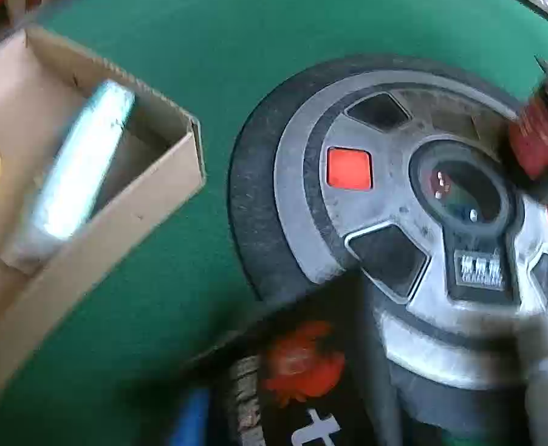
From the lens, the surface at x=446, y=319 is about 0.135 m away.
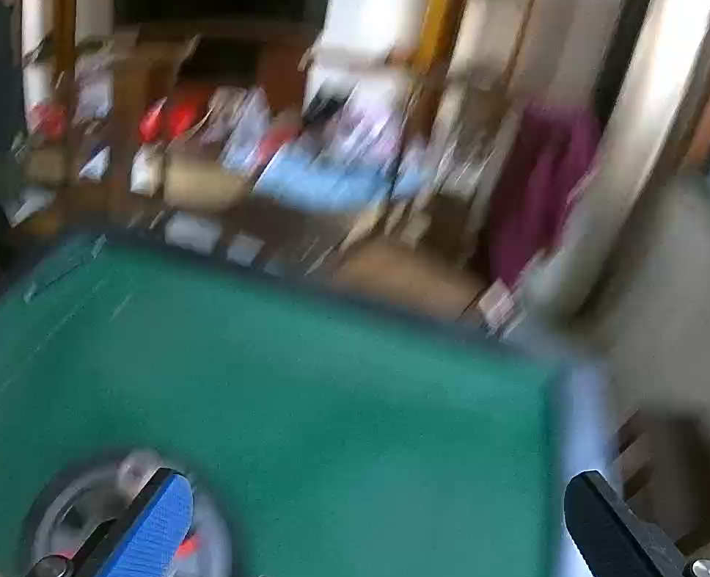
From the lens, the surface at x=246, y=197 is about 1.802 m away.
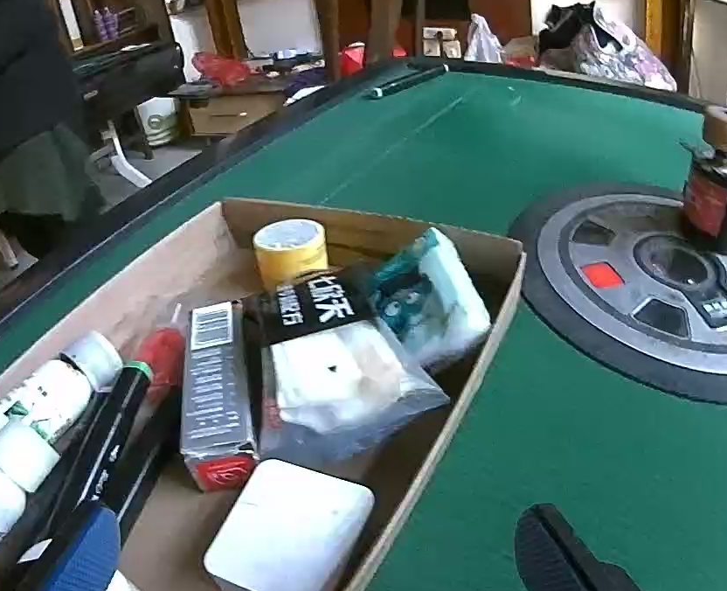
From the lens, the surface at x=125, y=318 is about 0.293 m away.
